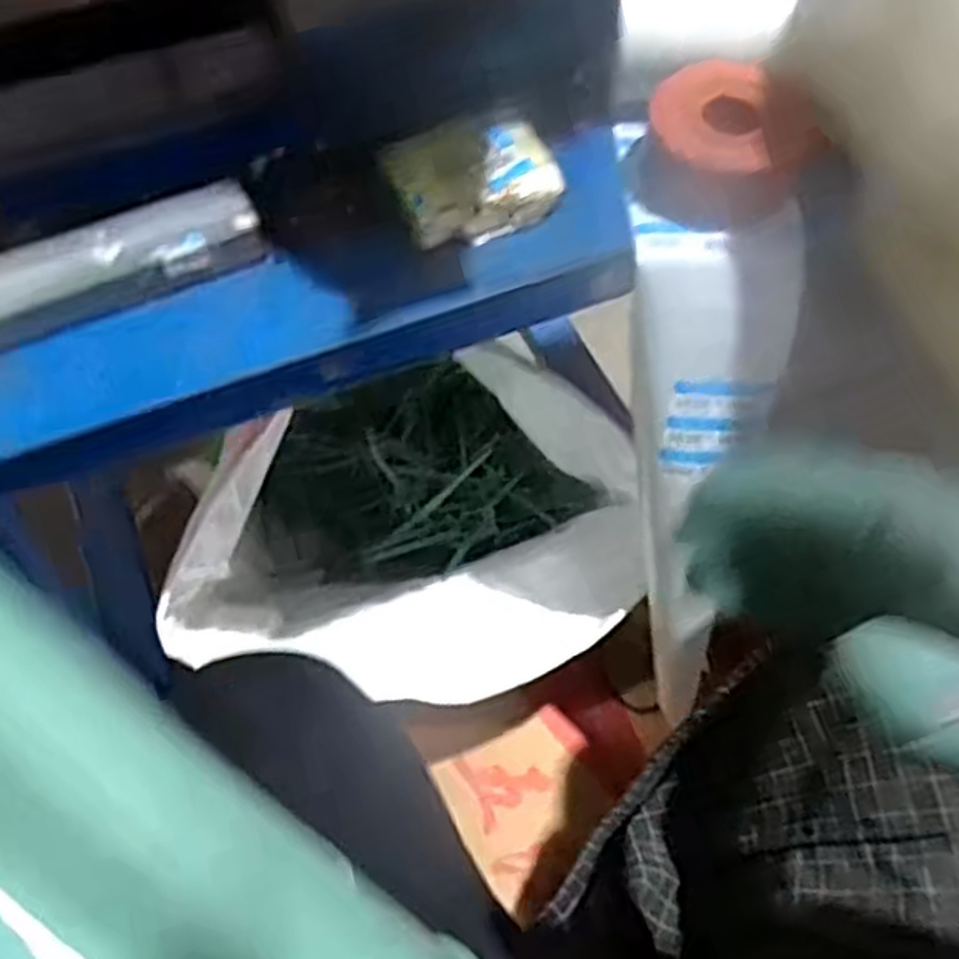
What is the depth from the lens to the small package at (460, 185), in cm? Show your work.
Edge pixels: (402, 208), (551, 152)
Physical size parallel to the image plane ≈ 10.0 cm
Apparent size = sqrt((551 - 402)^2 + (208 - 152)^2) = 159 px
Focal length ≈ 930 px
Depth = focal length * physical size / apparent size = 930 * 10.0 / 159 = 58.5 cm
